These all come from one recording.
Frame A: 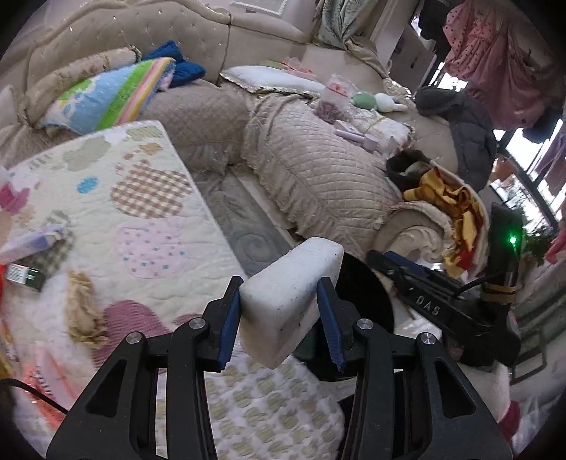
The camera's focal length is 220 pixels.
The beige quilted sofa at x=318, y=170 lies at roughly 78 centimeters from the camera.
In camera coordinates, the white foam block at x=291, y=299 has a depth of 11 centimeters.
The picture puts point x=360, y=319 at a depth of 8 centimeters.
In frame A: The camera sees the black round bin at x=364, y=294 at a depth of 33 centimeters.
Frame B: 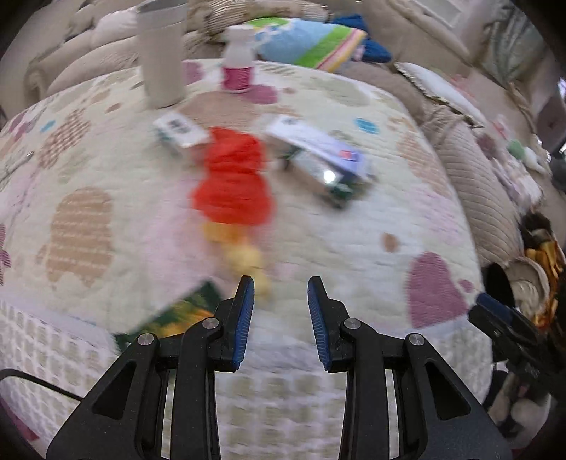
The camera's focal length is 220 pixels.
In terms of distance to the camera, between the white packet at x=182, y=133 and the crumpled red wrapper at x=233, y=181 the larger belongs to the white packet.
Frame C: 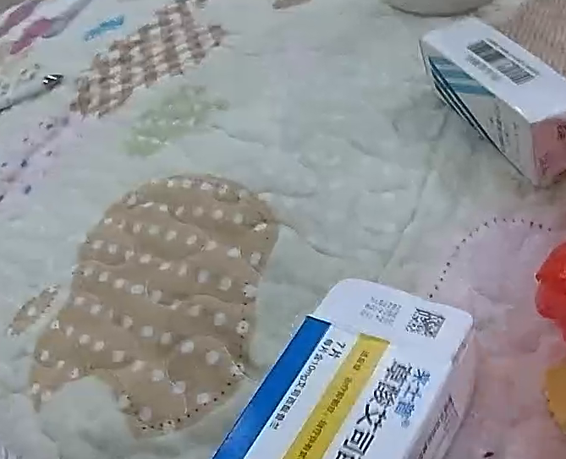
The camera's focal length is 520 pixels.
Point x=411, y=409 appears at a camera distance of 11 centimeters.
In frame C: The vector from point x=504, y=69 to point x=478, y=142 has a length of 3 centimeters.
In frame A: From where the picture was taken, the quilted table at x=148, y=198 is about 27 centimeters away.
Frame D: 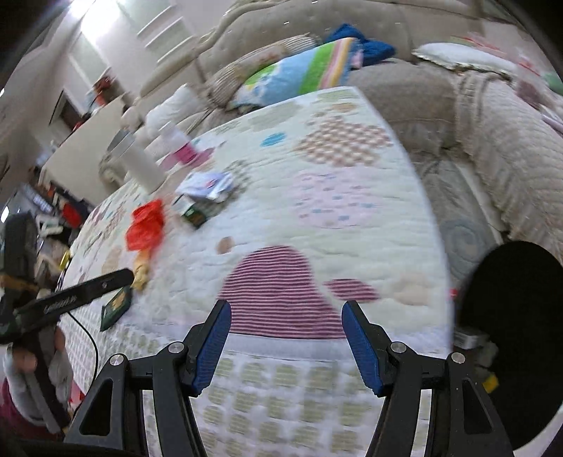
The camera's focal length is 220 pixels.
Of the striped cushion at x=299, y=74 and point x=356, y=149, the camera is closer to point x=356, y=149.
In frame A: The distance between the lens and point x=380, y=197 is 69 centimeters.
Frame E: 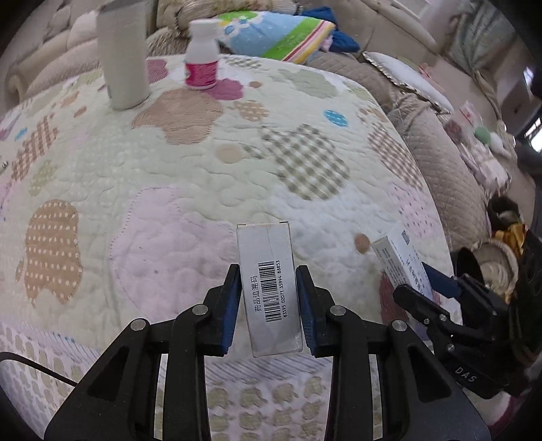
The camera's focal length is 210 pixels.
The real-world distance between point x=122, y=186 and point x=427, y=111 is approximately 134 centimeters.
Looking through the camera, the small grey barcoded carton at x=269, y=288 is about 10 centimeters away.
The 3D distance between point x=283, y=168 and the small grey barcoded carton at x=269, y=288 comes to 15 centimeters.
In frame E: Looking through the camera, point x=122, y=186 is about 16 centimeters away.
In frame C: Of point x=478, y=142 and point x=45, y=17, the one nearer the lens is point x=478, y=142.
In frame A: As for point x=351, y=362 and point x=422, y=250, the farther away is point x=422, y=250.
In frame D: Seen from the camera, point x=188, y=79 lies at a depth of 122 centimeters.
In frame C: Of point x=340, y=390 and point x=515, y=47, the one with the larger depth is point x=515, y=47.
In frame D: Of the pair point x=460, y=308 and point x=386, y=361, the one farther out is point x=460, y=308.
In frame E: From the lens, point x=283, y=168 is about 21 centimeters away.
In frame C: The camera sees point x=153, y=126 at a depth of 27 centimeters.
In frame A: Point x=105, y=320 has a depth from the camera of 15 centimeters.
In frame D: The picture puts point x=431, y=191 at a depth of 71 centimeters.
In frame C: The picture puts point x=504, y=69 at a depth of 16 centimeters.
